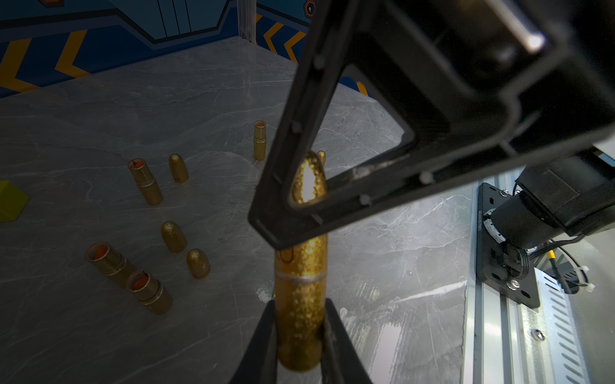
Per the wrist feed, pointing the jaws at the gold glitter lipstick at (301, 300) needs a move up.
